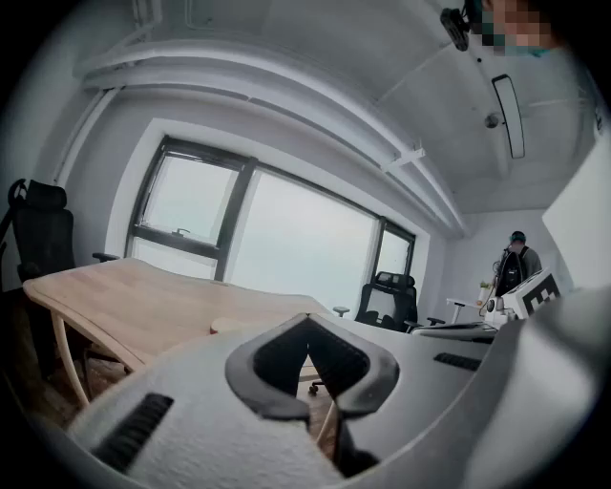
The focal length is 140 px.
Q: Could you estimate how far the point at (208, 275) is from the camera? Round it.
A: 1.08 meters
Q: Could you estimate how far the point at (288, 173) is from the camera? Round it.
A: 1.31 meters
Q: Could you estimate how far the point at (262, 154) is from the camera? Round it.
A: 1.08 meters
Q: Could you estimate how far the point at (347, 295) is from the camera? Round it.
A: 1.68 meters
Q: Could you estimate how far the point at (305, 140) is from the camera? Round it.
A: 1.06 meters
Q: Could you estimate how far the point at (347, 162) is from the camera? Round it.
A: 1.22 meters
